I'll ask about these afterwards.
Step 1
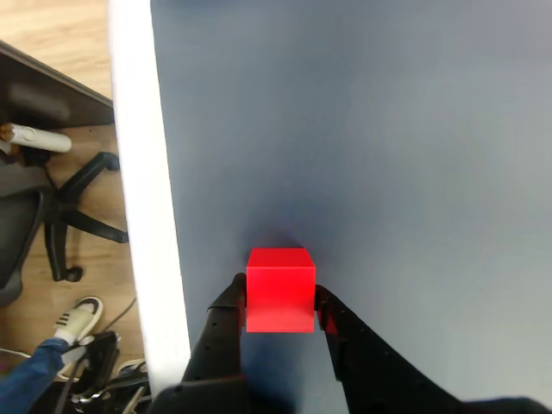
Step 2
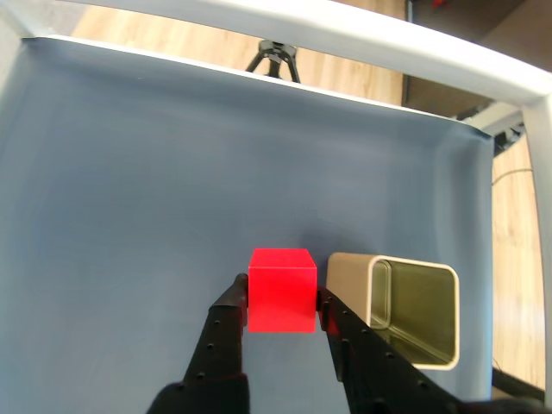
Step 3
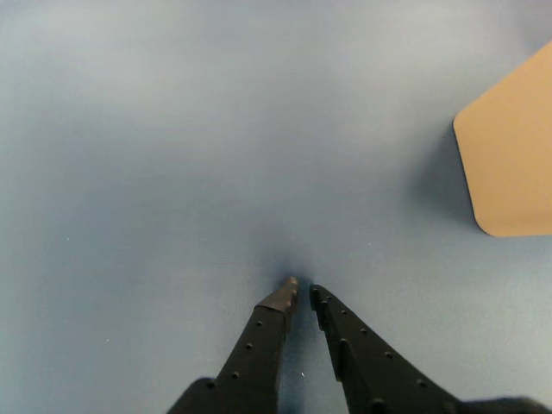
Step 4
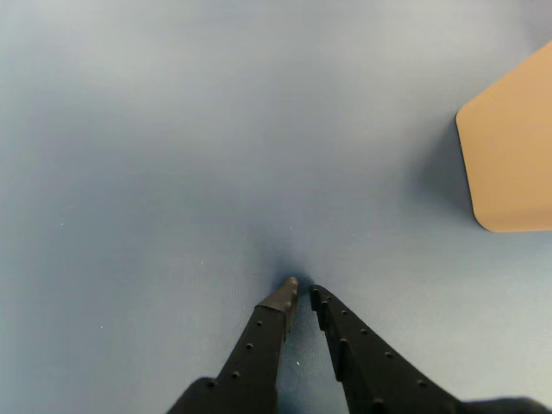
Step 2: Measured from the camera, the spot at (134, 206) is 21.3 cm away.
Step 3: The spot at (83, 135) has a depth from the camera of 13.8 cm.
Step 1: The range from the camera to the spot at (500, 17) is 13.5 cm.
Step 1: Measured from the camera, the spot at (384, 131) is 14.8 cm away.
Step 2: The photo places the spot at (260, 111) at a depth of 23.1 cm.
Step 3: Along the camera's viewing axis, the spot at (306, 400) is 12.5 cm out.
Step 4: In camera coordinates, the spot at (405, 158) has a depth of 13.0 cm.
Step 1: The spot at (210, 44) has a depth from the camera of 14.1 cm.
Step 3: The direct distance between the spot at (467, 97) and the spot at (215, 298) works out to 20.4 cm.
